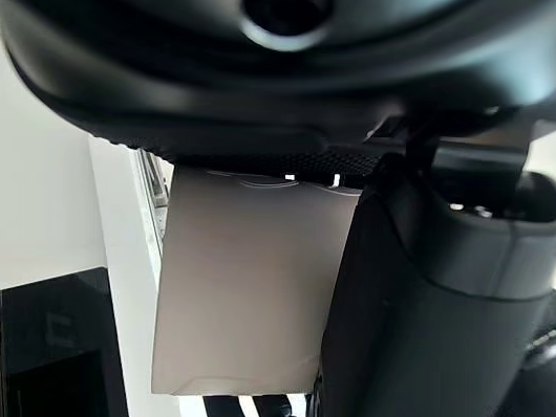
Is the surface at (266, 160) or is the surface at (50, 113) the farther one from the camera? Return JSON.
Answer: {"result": "surface at (50, 113)"}
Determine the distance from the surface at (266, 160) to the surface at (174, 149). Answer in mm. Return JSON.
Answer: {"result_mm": 26}
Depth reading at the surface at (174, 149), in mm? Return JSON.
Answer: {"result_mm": 72}
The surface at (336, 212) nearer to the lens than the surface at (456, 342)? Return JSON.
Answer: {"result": false}
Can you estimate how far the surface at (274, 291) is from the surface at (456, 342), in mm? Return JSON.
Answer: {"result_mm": 54}
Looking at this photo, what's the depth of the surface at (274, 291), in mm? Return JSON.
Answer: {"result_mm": 98}
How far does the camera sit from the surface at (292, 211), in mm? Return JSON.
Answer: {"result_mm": 100}
